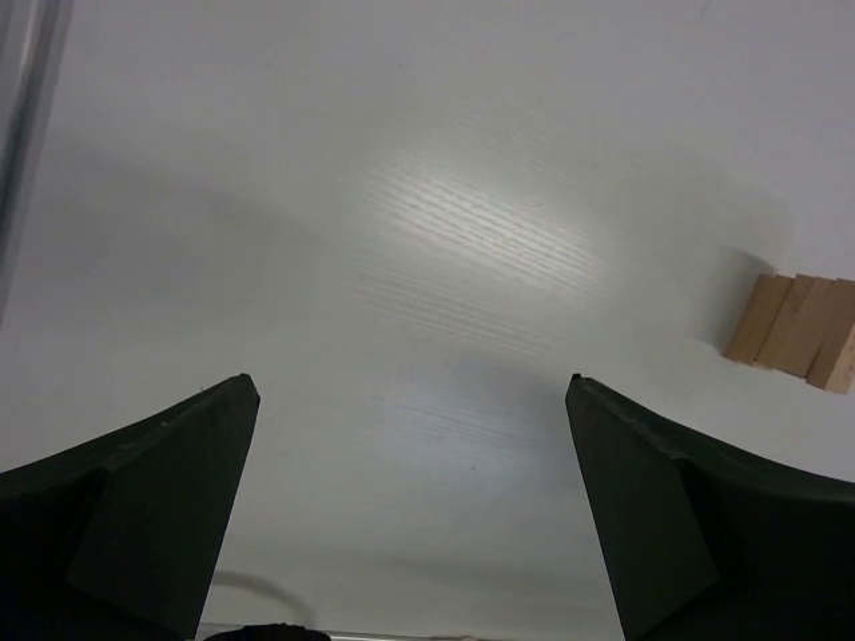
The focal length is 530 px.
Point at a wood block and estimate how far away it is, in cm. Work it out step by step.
Pixel: (764, 303)
Opposite edges: (738, 361), (776, 276)
Span in the image = √((776 - 738)² + (361 - 276)²) = 93 px
Physical span ≈ 7.4 cm
Distance = focal length · physical span / span in the image = 530 · 7.4 / 93 = 42.2 cm
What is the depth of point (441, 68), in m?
0.31
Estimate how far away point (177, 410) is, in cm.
11.4
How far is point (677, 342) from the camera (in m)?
0.42
